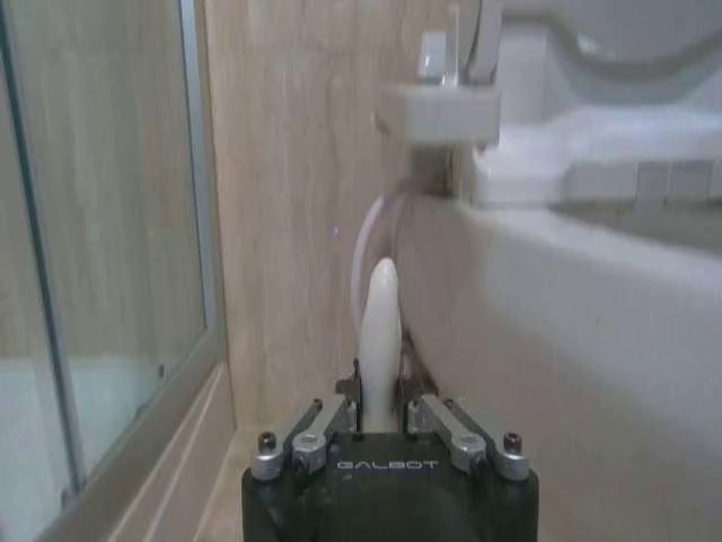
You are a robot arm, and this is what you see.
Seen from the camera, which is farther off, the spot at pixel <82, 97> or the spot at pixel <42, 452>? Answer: The spot at pixel <82, 97> is the farther one.
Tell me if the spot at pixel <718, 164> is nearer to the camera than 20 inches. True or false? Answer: true
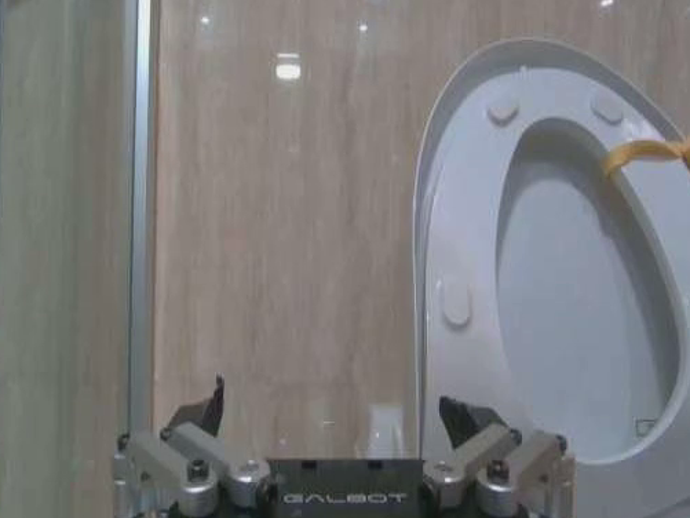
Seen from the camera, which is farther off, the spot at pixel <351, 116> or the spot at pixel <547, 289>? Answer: The spot at pixel <351, 116> is the farther one.
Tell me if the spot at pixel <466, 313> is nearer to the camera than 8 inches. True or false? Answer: false
